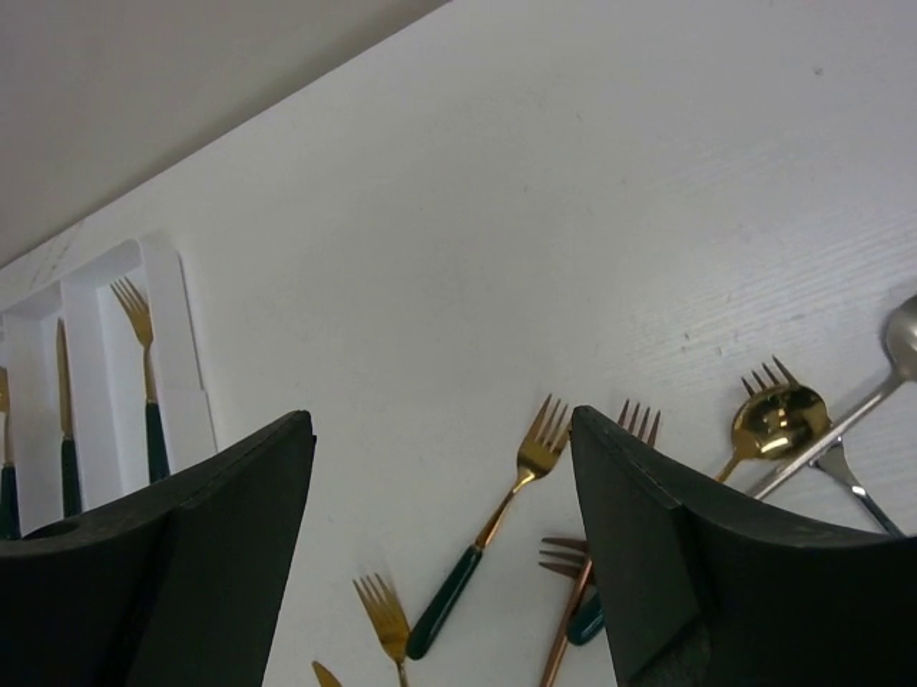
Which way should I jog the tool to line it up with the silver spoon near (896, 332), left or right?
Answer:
right
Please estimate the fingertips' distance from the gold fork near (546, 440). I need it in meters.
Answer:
0.205 meters
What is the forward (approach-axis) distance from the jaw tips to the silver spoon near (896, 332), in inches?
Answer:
3.9 inches
